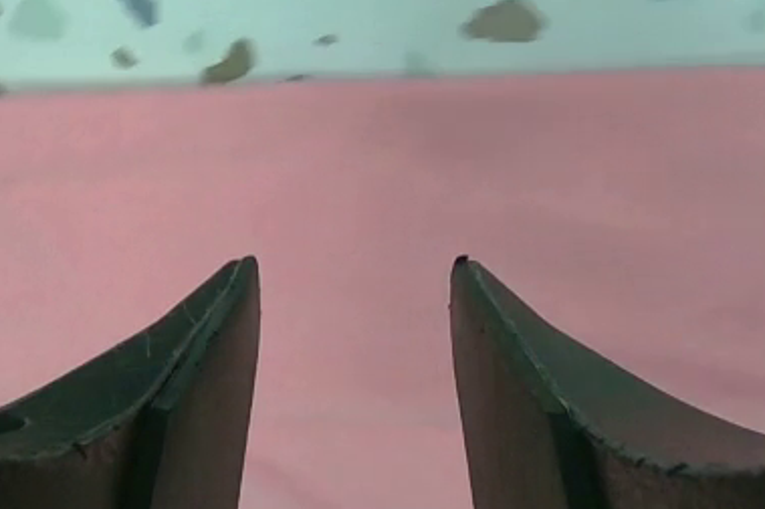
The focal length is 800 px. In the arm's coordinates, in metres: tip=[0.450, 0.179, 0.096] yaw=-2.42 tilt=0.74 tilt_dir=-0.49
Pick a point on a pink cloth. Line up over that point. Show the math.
Pink cloth: at (761, 237)
Going straight down, the gripper lands at: (444, 192)
Offset right in the picture ≈ 0.083 m
Offset up in the picture ≈ -0.007 m
Picture right, in the arm's axes = (cos(yaw), sin(yaw)) = (cos(-2.42), sin(-2.42)) = (-0.751, -0.661)
Picture up, in the arm's axes = (-sin(yaw), cos(yaw)) = (0.661, -0.751)
Move = offset right · picture right + offset up · picture up = 0.083 · (-0.751, -0.661) + (-0.007) · (0.661, -0.751) = (-0.067, -0.050) m
Goal = tip + move = (0.450, 0.179) + (-0.067, -0.050) = (0.383, 0.129) m
Distance to move = √((-0.067)² + (-0.050)²) = 0.084 m
Lined up already (within 0.02 m)? 0.084 ≥ 0.02, so no
